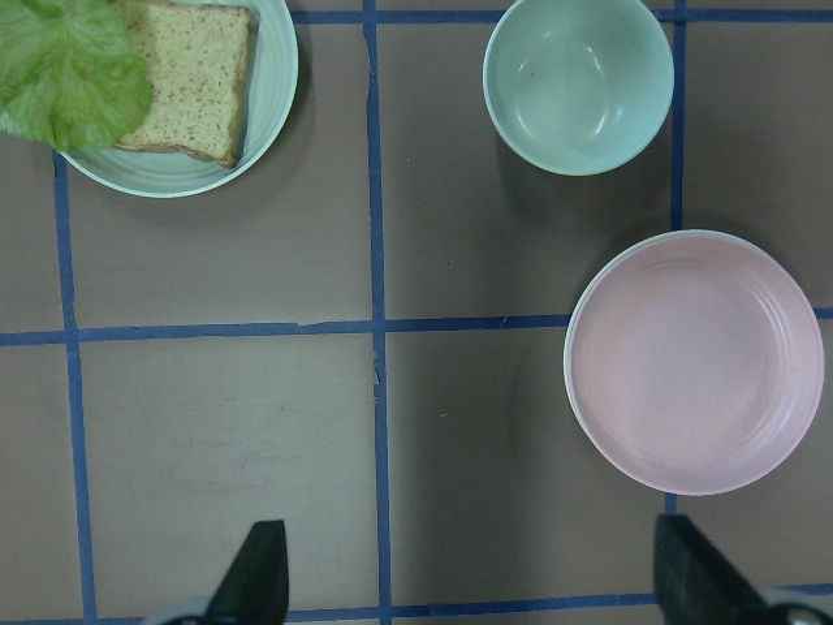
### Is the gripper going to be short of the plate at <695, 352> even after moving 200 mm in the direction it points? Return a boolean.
True

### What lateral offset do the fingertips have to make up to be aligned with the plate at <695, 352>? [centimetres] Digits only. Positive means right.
21.0

